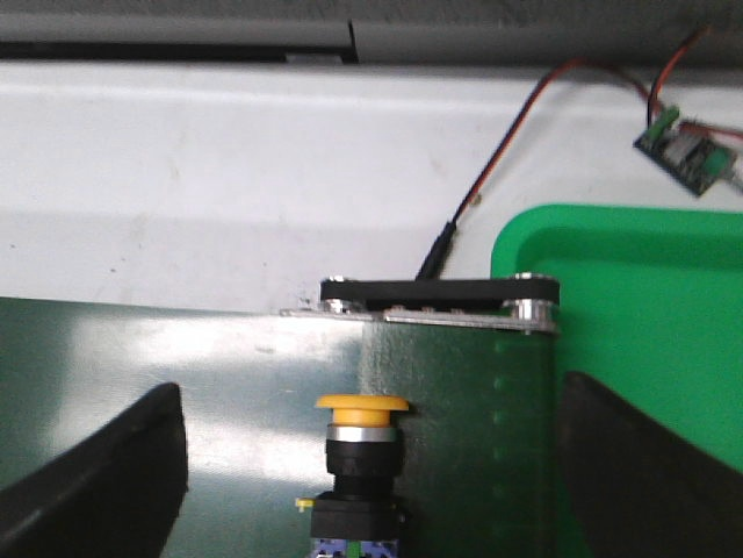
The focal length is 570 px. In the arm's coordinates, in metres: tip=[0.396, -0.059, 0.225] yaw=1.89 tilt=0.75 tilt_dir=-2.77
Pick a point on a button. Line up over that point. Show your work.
Button: at (361, 466)
Spot straight below the gripper: (399, 461)
Error right in the picture ≈ -0.014 m
Error up in the picture ≈ -0.002 m
Picture right, in the arm's axes = (cos(yaw), sin(yaw)) = (cos(1.89), sin(1.89)) = (-0.314, 0.949)
Picture up, in the arm's axes = (-sin(yaw), cos(yaw)) = (-0.949, -0.314)
Move = error right × picture right + error up × picture up = -0.014 × (-0.314, 0.949) + (-0.002) × (-0.949, -0.314) = (0.006, -0.013) m
New position = tip + move = (0.396, -0.059) + (0.006, -0.013) = (0.402, -0.072) m
Length of the move = √(0.006² + (-0.013)²) = 0.014 m
Already lined up (within 0.02 m)? 0.014 < 0.02, so yes
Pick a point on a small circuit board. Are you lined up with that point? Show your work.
Small circuit board: at (687, 157)
Spot straight below the gripper: (399, 461)
Error right in the picture ≈ 0.175 m
Error up in the picture ≈ 0.169 m
Picture right, in the arm's axes = (cos(yaw), sin(yaw)) = (cos(1.89), sin(1.89)) = (-0.314, 0.949)
Picture up, in the arm's axes = (-sin(yaw), cos(yaw)) = (-0.949, -0.314)
Move = error right × picture right + error up × picture up = 0.175 × (-0.314, 0.949) + 0.169 × (-0.949, -0.314) = (-0.215, 0.113) m
New position = tip + move = (0.396, -0.059) + (-0.215, 0.113) = (0.181, 0.054) m
Length of the move = √((-0.215)² + 0.113²) = 0.243 m
Lined up (within 0.02 m)? 0.243 ≥ 0.02, so no
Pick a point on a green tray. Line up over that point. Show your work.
Green tray: at (627, 302)
Spot straight below the gripper: (399, 461)
Error right in the picture ≈ 0.129 m
Error up in the picture ≈ 0.086 m
Picture right, in the arm's axes = (cos(yaw), sin(yaw)) = (cos(1.89), sin(1.89)) = (-0.314, 0.949)
Picture up, in the arm's axes = (-sin(yaw), cos(yaw)) = (-0.949, -0.314)
Move = error right × picture right + error up × picture up = 0.129 × (-0.314, 0.949) + 0.086 × (-0.949, -0.314) = (-0.122, 0.095) m
New position = tip + move = (0.396, -0.059) + (-0.122, 0.095) = (0.274, 0.036) m
Length of the move = √((-0.122)² + 0.095²) = 0.155 m
Already lined up (within 0.02 m)? 0.155 ≥ 0.02, so no
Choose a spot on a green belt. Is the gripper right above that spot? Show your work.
Green belt: at (233, 385)
Spot straight below the gripper: (399, 461)
Error right in the picture ≈ -0.074 m
Error up in the picture ≈ 0.035 m
Picture right, in the arm's axes = (cos(yaw), sin(yaw)) = (cos(1.89), sin(1.89)) = (-0.314, 0.949)
Picture up, in the arm's axes = (-sin(yaw), cos(yaw)) = (-0.949, -0.314)
Move = error right × picture right + error up × picture up = -0.074 × (-0.314, 0.949) + 0.035 × (-0.949, -0.314) = (-0.010, -0.081) m
New position = tip + move = (0.396, -0.059) + (-0.010, -0.081) = (0.386, -0.140) m
Length of the move = √((-0.010)² + (-0.081)²) = 0.082 m
Lined up (within 0.02 m)? 0.082 ≥ 0.02, so no
